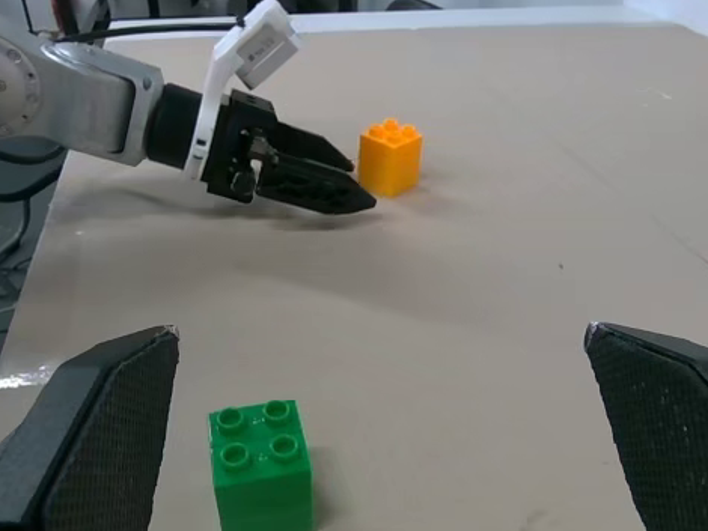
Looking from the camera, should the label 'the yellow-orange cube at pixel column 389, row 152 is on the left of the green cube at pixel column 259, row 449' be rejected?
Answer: yes
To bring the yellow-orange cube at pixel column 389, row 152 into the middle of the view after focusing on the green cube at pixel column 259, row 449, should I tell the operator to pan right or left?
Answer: right
